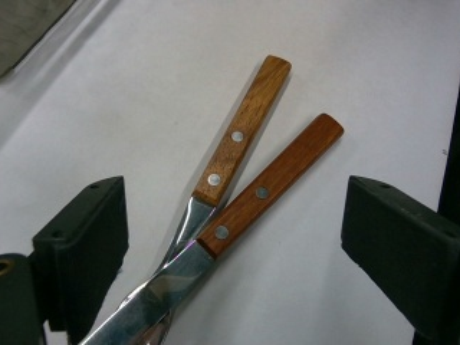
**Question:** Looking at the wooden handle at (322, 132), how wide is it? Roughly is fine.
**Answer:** 13 mm.

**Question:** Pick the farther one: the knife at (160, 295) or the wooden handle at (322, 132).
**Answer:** The wooden handle.

